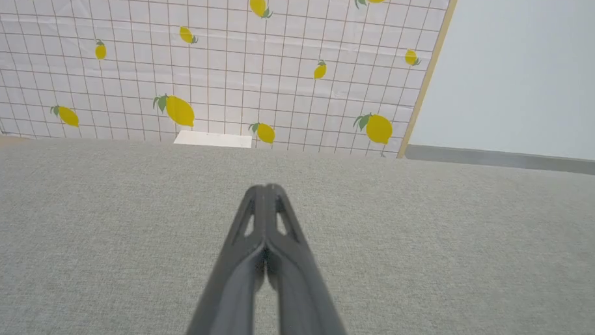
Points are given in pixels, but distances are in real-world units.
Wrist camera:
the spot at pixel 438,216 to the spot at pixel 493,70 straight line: 97.4 centimetres.
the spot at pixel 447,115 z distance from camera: 118.1 centimetres.
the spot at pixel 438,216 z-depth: 35.0 centimetres.
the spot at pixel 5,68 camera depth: 77.6 centimetres.
